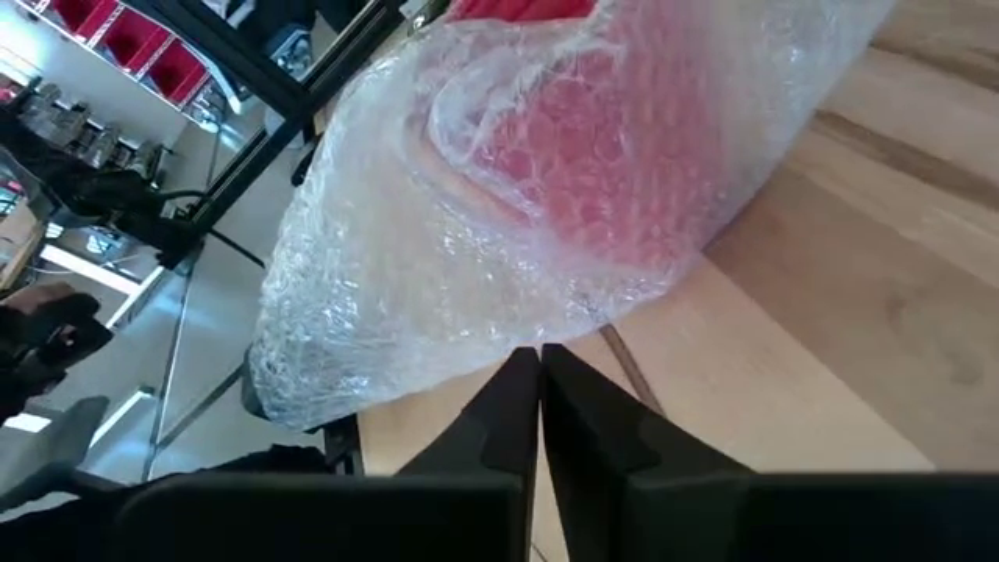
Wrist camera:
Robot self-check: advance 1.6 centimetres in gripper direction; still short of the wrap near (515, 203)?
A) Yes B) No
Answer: A)
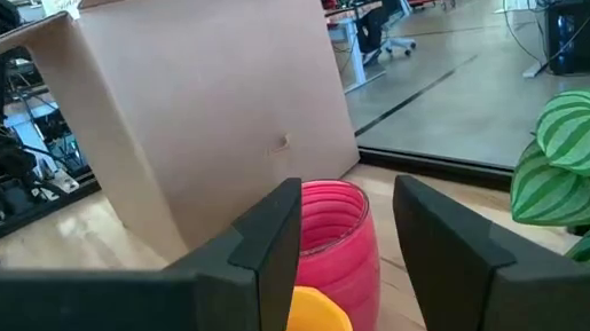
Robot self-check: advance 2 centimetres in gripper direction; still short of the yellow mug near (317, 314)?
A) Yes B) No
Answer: A)
